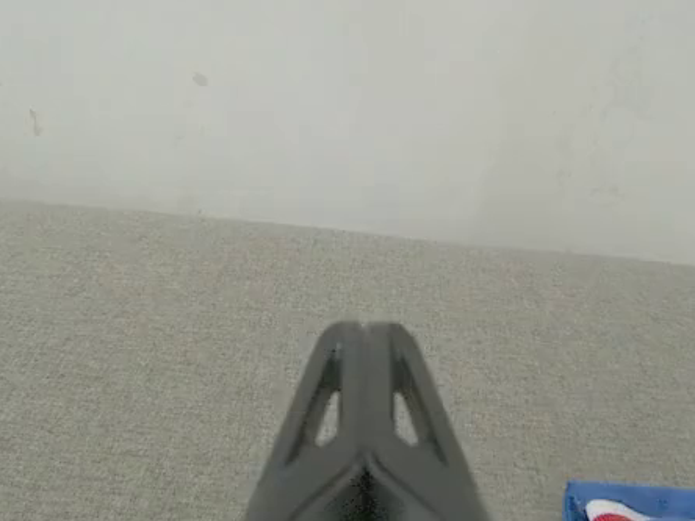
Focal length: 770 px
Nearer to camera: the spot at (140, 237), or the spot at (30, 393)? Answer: the spot at (30, 393)
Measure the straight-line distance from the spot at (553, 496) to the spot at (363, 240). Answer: 20.6 cm
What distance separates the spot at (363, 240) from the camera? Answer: 46.2 cm
